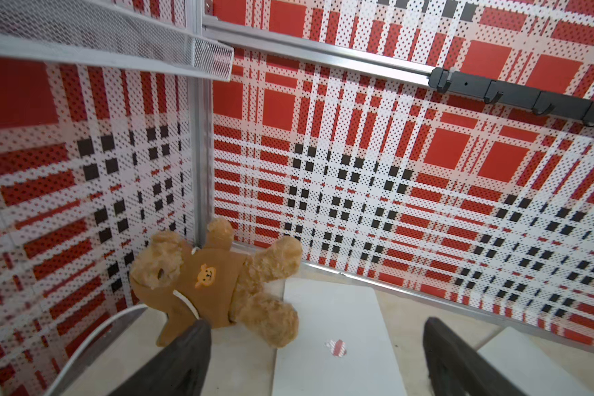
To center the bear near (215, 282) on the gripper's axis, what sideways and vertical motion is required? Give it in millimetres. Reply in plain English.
The gripper should go 169 millimeters to the left and 206 millimeters down.
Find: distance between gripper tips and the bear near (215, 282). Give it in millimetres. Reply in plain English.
Something like 352 millimeters.
